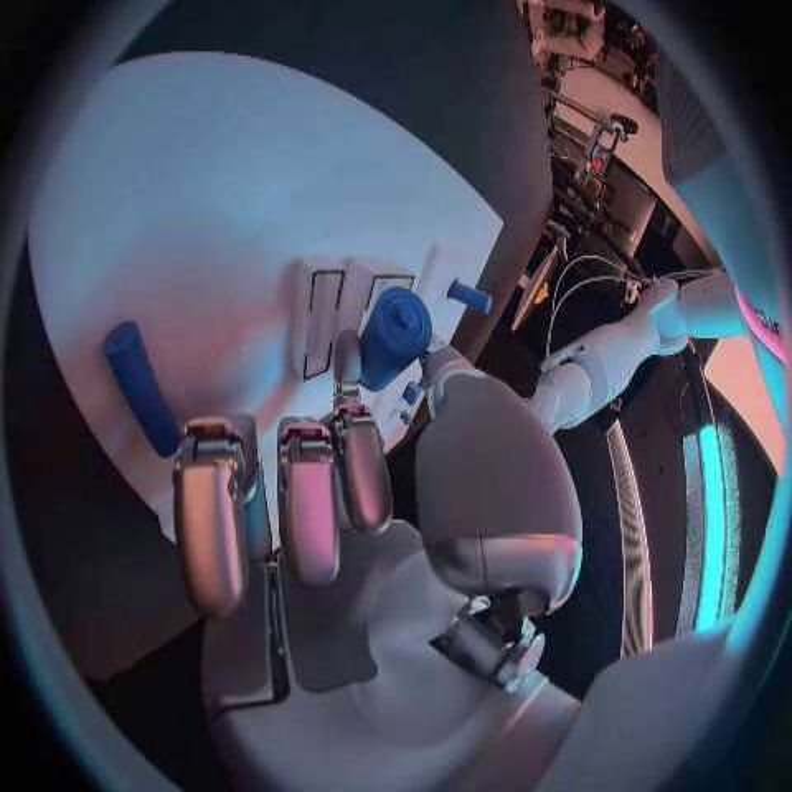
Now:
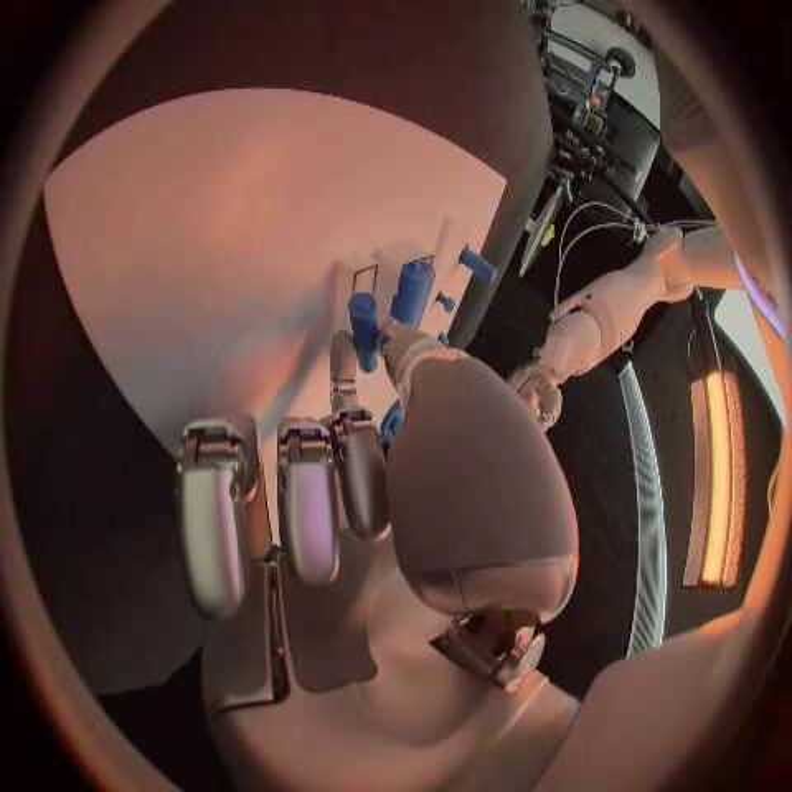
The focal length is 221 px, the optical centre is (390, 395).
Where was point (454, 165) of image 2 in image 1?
[448, 187]
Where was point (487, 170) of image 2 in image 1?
[484, 205]
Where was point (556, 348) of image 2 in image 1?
[546, 400]
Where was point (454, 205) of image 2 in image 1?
[446, 231]
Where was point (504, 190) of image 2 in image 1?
[501, 230]
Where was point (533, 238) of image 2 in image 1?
[527, 294]
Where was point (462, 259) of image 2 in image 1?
[453, 293]
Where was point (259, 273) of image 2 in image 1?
[204, 251]
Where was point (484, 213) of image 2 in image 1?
[478, 251]
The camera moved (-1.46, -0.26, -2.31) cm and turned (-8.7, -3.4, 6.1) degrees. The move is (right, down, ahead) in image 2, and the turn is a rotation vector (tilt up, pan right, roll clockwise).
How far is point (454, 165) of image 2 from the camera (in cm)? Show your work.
Same point in image 1: (448, 187)
Lens distortion: too large to triangulate
Estimated depth ≈ 13.3 cm
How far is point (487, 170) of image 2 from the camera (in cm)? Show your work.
Same point in image 1: (484, 205)
Lens distortion: too large to triangulate
Estimated depth ≈ 17.3 cm
